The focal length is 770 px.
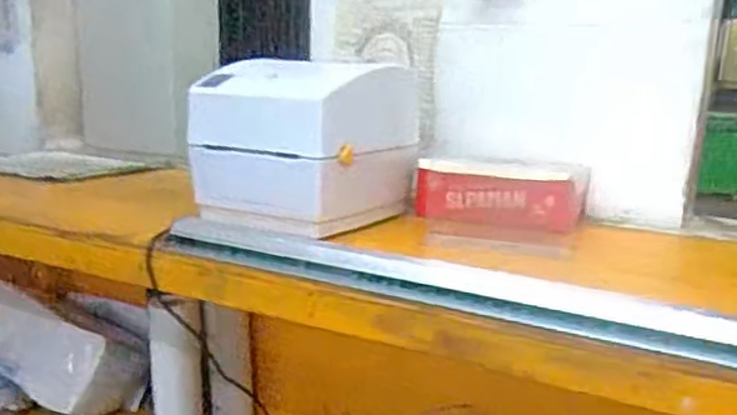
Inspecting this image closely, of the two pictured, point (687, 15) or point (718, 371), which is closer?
point (718, 371)

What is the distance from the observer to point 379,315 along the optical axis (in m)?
0.595

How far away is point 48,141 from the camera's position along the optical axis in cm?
139.4

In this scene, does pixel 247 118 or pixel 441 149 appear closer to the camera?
pixel 247 118

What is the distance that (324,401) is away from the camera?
1095mm

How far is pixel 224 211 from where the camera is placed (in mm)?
788

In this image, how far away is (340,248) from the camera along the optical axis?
68.1cm

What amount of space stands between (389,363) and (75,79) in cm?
77.3

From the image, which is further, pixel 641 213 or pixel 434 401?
pixel 434 401

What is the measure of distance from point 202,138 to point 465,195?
289 millimetres

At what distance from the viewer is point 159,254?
2.302ft

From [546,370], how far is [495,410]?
19.57 inches

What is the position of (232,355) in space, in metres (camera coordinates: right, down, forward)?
(-0.209, 0.229, 1.166)

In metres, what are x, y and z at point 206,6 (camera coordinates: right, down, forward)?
(-0.547, -0.670, 2.692)

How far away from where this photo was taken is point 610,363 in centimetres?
51.8

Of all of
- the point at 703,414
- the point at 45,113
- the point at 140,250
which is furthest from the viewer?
the point at 45,113

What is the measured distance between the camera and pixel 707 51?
832 mm

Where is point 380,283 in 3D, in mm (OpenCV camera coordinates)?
(10, 63, 627)

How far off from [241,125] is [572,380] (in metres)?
0.412

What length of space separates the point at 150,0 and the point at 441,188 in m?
1.904

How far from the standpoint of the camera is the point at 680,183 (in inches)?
34.38

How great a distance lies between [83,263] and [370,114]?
32.7 cm

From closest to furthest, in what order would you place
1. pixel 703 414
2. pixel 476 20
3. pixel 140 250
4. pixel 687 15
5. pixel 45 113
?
pixel 703 414 → pixel 140 250 → pixel 687 15 → pixel 476 20 → pixel 45 113
